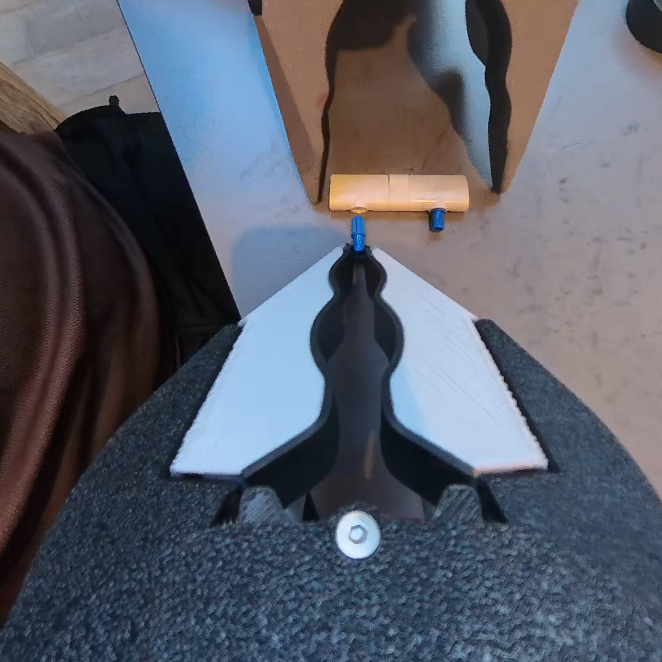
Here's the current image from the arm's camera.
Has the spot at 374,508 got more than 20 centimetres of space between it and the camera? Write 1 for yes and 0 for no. 0
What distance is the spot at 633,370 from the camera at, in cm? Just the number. 14.0
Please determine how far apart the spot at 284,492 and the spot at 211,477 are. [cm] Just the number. 1.3
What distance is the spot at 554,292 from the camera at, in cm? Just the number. 14.5
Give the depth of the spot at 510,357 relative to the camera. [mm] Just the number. 84
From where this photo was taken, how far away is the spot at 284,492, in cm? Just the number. 7.3
